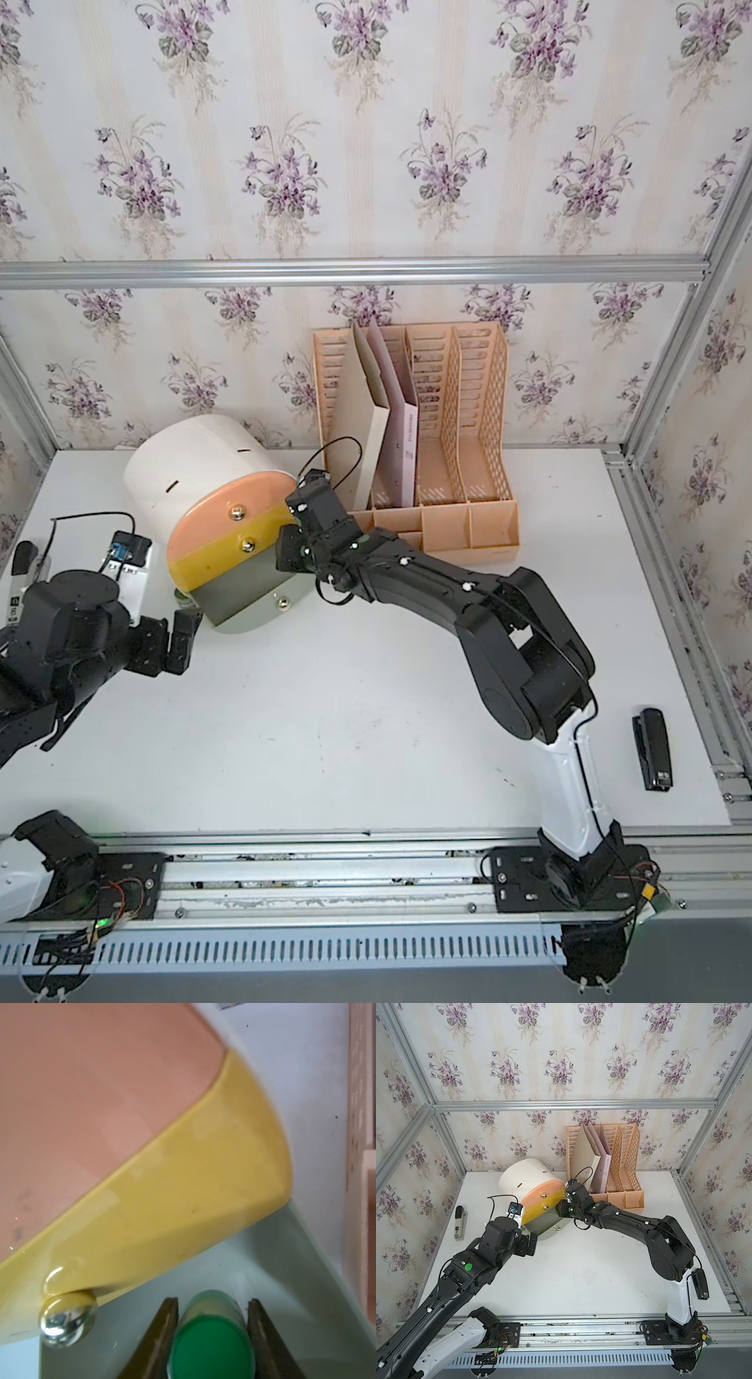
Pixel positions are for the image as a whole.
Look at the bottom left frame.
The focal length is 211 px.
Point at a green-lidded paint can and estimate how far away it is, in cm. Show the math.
Pixel: (212, 1345)
Edge pixels: (173, 1334), (248, 1334)
Span in the image = 248 − 173 = 75 px
Actual span ≈ 2.5 cm
Distance = focal length × actual span / span in the image = 211 × 2.5 / 75 = 7.0 cm
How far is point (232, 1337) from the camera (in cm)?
7.1
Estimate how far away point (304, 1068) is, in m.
0.22
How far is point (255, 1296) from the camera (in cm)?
18.8
